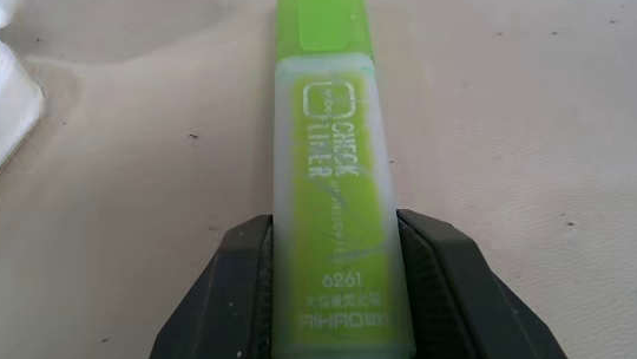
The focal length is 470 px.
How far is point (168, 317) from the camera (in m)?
0.096
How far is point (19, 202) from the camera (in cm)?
11.4
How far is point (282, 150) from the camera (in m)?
0.098
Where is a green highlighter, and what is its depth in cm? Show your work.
Position in the image: (336, 204)
Edge pixels: (274, 188), (392, 185)
Apparent size = √((392 - 274)² + (188 - 185)²) = 118 px
Real size ≈ 2.3 cm
Distance = focal length · real size / apparent size = 470 · 2.3 / 118 = 9.2 cm
